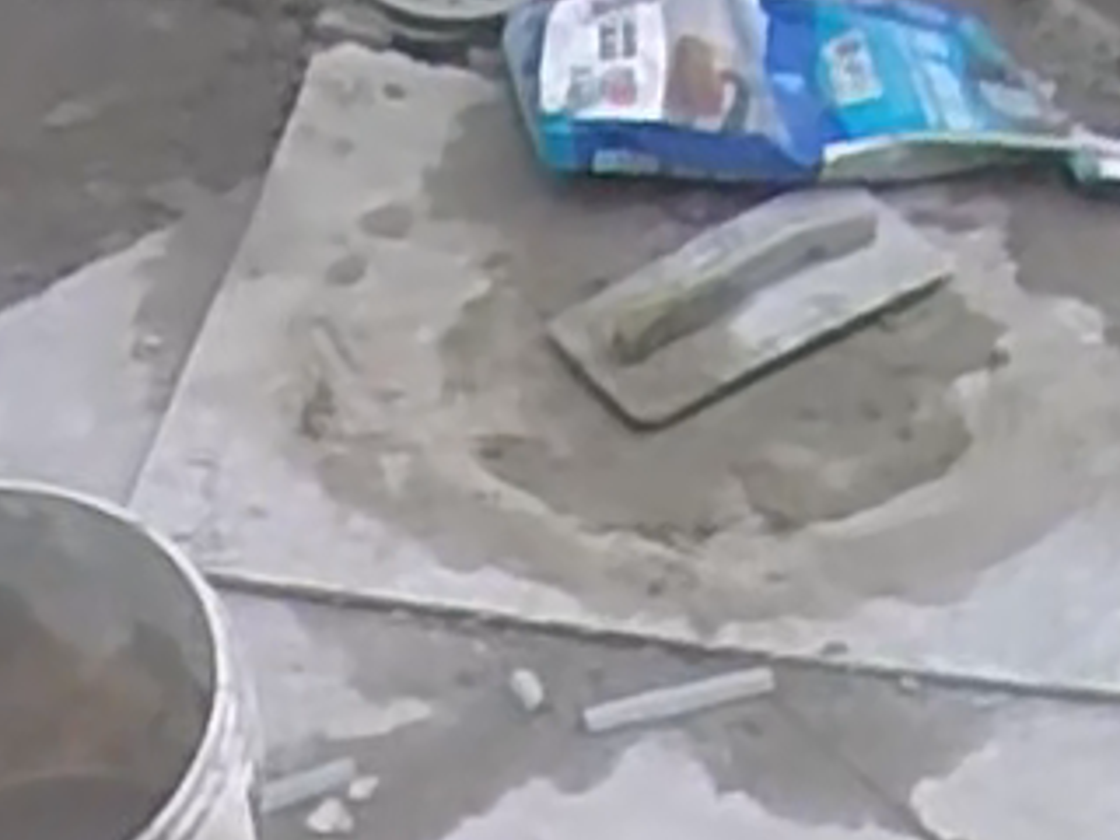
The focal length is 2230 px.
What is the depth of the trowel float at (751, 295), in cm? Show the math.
Edge pixels: (583, 379), (904, 216)
True size ~ 28.6 cm
Size in pixels = sqrt((904 - 583)**2 + (379 - 216)**2) = 360 px
Depth = focal length * true size / size in pixels = 2230 * 28.6 / 360 = 177.2 cm
